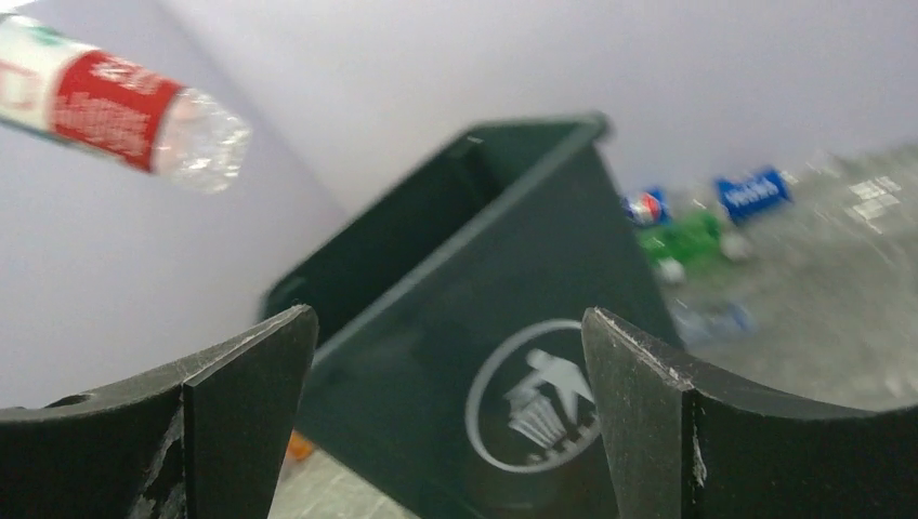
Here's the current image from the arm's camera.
To push the bottle at (81,97) away from the gripper, which side of it should your hand go on, right or left, as seen from the camera?
Answer:
right
If air were blown at the bottle at (81,97) from the photo's middle outward, which way would the bottle at (81,97) be pushed, right or left?
Answer:
left
